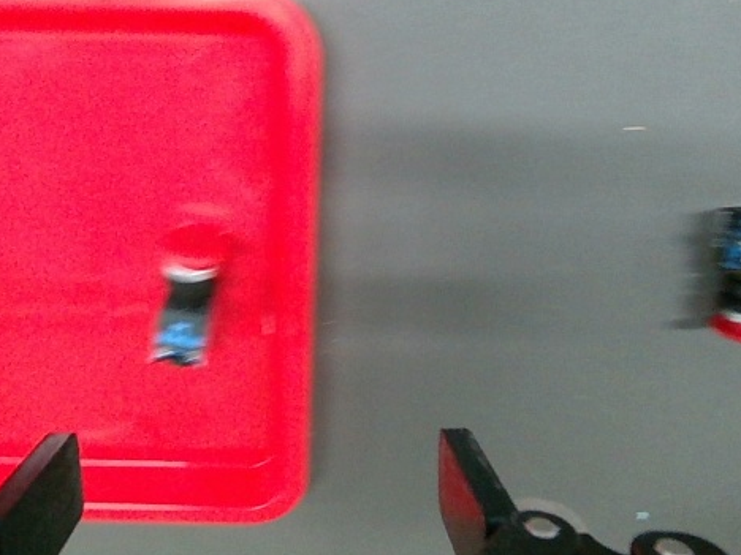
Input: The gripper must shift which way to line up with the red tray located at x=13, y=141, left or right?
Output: left
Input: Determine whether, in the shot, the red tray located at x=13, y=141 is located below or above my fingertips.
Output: above
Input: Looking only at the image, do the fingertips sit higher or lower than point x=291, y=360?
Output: lower
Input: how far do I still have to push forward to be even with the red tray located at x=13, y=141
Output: 18.8 centimetres
